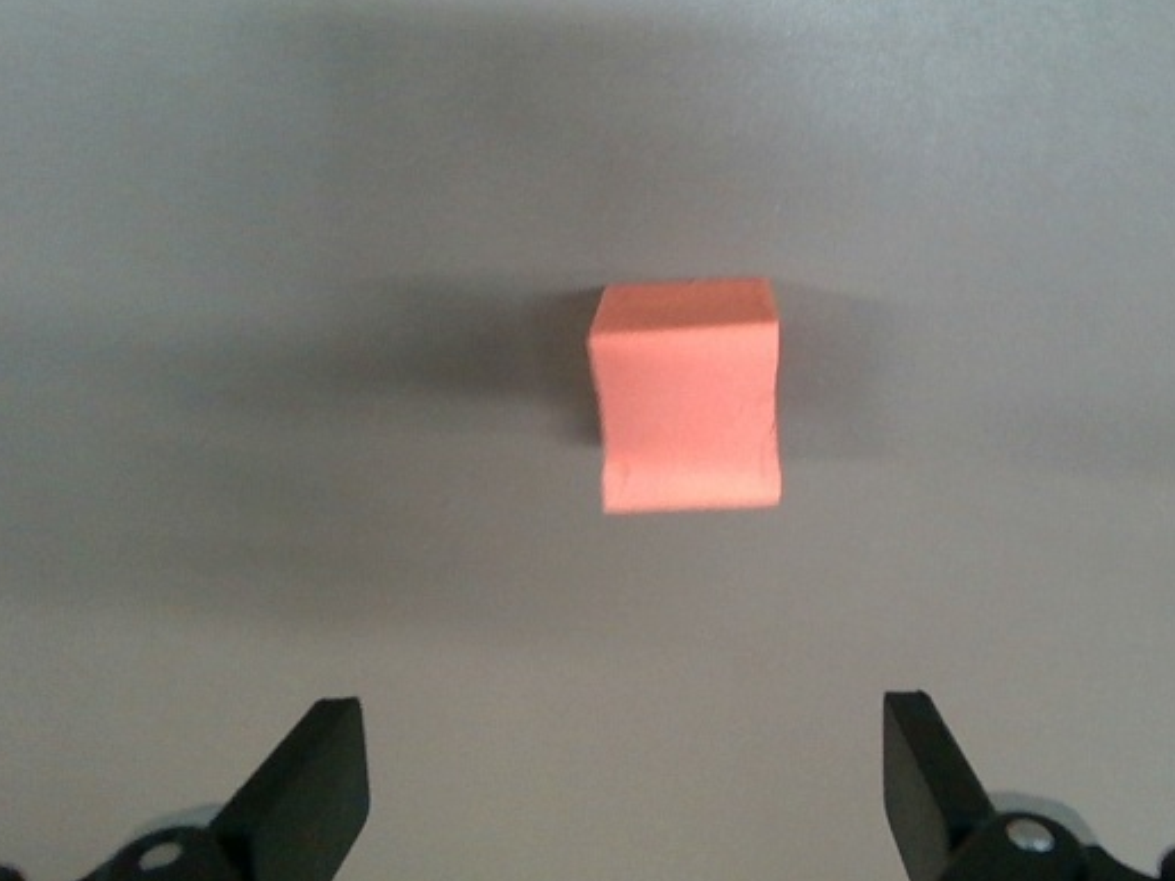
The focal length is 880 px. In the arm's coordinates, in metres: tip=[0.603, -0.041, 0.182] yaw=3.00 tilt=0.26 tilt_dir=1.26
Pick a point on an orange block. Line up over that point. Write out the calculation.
Orange block: pixel (684, 399)
Going straight down, the gripper lands at: (664, 426)
Gap right in the picture ≈ 0.007 m
Gap up in the picture ≈ 0.010 m
Picture right, in the arm's axes = (cos(yaw), sin(yaw)) = (cos(3.00), sin(3.00)) = (-0.990, 0.141)
Picture up, in the arm's axes = (-sin(yaw), cos(yaw)) = (-0.141, -0.990)
Move = gap right · picture right + gap up · picture up = 0.007 · (-0.990, 0.141) + 0.010 · (-0.141, -0.990) = (-0.008, -0.009) m
Goal = tip + move = (0.603, -0.041) + (-0.008, -0.009) = (0.595, -0.050) m
Distance to move = √((-0.008)² + (-0.009)²) = 0.012 m
Already lined up (within 0.02 m)? 0.012 < 0.02, so yes
